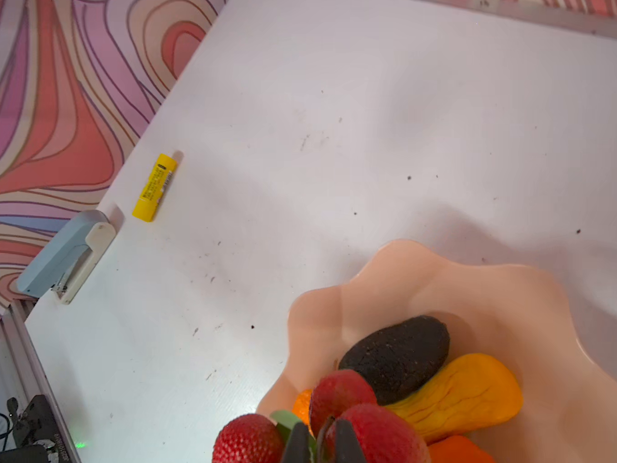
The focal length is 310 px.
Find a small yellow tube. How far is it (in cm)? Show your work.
Location: (156, 186)
Edge pixels: (141, 219), (169, 157)
Apparent size = √((169 - 141)² + (219 - 157)²) = 68 px
Physical size ≈ 9.6 cm
Distance = focal length × physical size / apparent size = 310 × 9.6 / 68 = 43.8 cm
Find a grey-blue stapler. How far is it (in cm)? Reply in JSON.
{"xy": [64, 254], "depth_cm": 45.9}
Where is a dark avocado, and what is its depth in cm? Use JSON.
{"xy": [397, 359], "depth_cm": 23.1}
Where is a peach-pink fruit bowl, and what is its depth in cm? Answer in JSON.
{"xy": [583, 418], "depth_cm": 19.6}
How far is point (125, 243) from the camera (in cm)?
48.1
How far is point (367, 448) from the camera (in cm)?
10.2
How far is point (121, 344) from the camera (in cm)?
43.1
